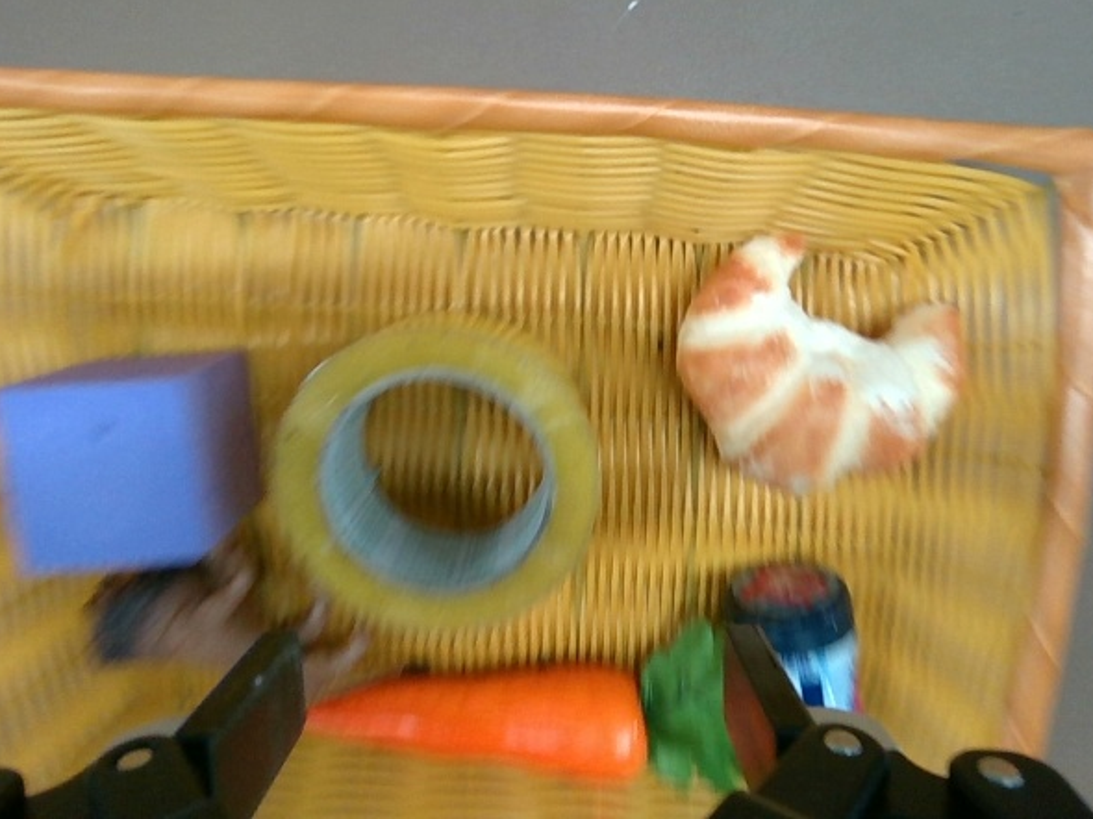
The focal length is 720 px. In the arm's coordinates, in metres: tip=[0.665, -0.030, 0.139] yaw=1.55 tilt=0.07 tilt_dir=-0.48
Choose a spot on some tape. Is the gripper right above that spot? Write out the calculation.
Tape: pixel (391, 569)
Spot straight below the gripper: (537, 497)
Offset right in the picture: about -0.053 m
Offset up in the picture: about -0.026 m
Picture right, in the arm's axes = (cos(yaw), sin(yaw)) = (cos(1.55), sin(1.55)) = (0.021, 1.000)
Picture up, in the arm's axes = (-sin(yaw), cos(yaw)) = (-1.000, 0.021)
Move = offset right * picture right + offset up * picture up = -0.053 * (0.021, 1.000) + (-0.026) * (-1.000, 0.021) = (0.025, -0.054) m
New position = tip + move = (0.665, -0.030) + (0.025, -0.054) = (0.690, -0.084) m
Distance to move = sqrt(0.025^2 + (-0.054)^2) = 0.060 m
Lined up (within 0.02 m)? 0.060 >= 0.02, so no
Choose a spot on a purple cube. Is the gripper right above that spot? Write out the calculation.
Purple cube: pixel (126, 456)
Spot straight below the gripper: (537, 497)
Offset right in the picture: about -0.130 m
Offset up in the picture: about 0.024 m
Picture right, in the arm's axes = (cos(yaw), sin(yaw)) = (cos(1.55), sin(1.55)) = (0.021, 1.000)
Picture up, in the arm's axes = (-sin(yaw), cos(yaw)) = (-1.000, 0.021)
Move = offset right * picture right + offset up * picture up = -0.130 * (0.021, 1.000) + 0.024 * (-1.000, 0.021) = (-0.027, -0.129) m
New position = tip + move = (0.665, -0.030) + (-0.027, -0.129) = (0.638, -0.159) m
Distance to move = sqrt((-0.027)^2 + (-0.129)^2) = 0.132 m
Lined up (within 0.02 m)? 0.132 >= 0.02, so no
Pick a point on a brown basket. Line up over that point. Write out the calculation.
Brown basket: pixel (152, 215)
Spot straight below the gripper: (537, 497)
Offset right in the picture: about -0.145 m
Offset up in the picture: about 0.102 m
Picture right, in the arm's axes = (cos(yaw), sin(yaw)) = (cos(1.55), sin(1.55)) = (0.021, 1.000)
Picture up, in the arm's axes = (-sin(yaw), cos(yaw)) = (-1.000, 0.021)
Move = offset right * picture right + offset up * picture up = -0.145 * (0.021, 1.000) + 0.102 * (-1.000, 0.021) = (-0.105, -0.143) m
New position = tip + move = (0.665, -0.030) + (-0.105, -0.143) = (0.560, -0.173) m
Distance to move = sqrt((-0.105)^2 + (-0.143)^2) = 0.177 m
Lined up to begin with (within 0.02 m)? 0.177 >= 0.02, so no
